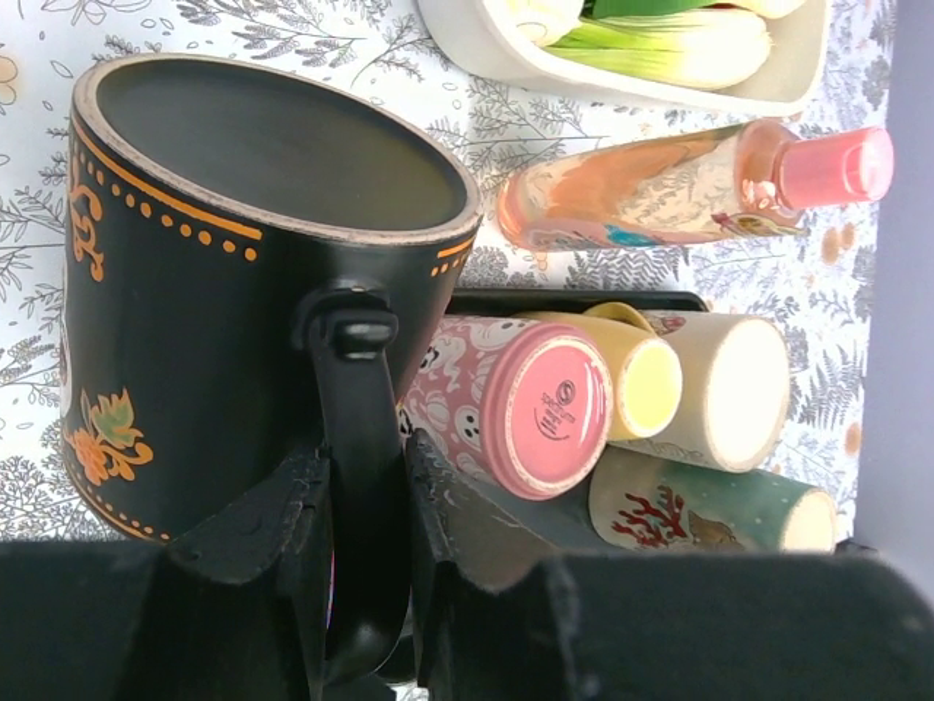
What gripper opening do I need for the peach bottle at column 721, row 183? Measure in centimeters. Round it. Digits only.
5
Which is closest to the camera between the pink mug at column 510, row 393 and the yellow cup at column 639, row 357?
pink mug
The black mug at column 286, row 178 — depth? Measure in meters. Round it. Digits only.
0.14
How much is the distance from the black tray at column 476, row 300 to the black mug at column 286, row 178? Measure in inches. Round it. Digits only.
10
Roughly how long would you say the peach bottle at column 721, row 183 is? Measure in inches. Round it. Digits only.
8
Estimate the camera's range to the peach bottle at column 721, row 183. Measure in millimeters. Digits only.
286
